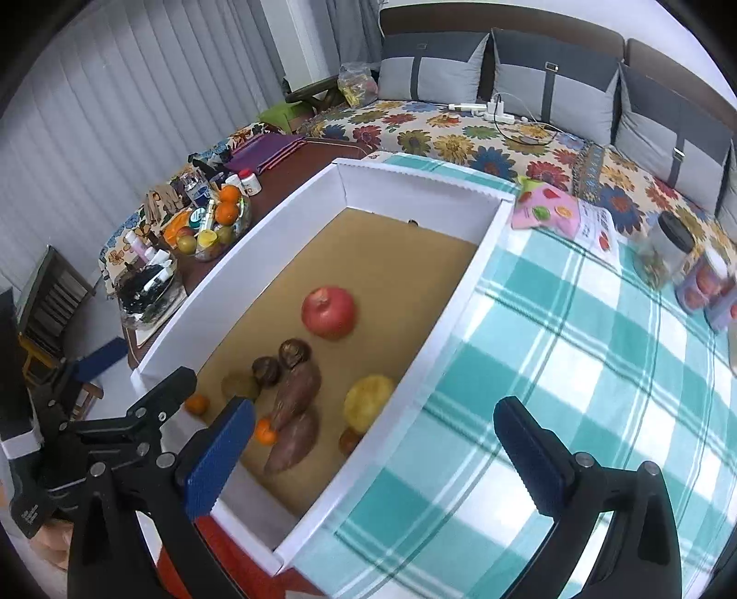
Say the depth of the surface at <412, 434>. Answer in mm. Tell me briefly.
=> The distance from the camera to the surface at <412, 434> is 288 millimeters.
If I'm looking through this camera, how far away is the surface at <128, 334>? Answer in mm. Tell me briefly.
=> Looking through the camera, the surface at <128, 334> is about 596 millimeters away.
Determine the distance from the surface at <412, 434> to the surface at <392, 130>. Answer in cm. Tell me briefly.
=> Taking depth into account, the surface at <412, 434> and the surface at <392, 130> are 100.8 centimeters apart.
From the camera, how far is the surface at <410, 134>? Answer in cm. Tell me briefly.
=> From the lens, the surface at <410, 134> is about 83.9 centimeters away.
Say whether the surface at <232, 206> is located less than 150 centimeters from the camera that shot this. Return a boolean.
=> True
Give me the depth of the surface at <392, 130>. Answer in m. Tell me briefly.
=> The surface at <392, 130> is at a depth of 0.882 meters.
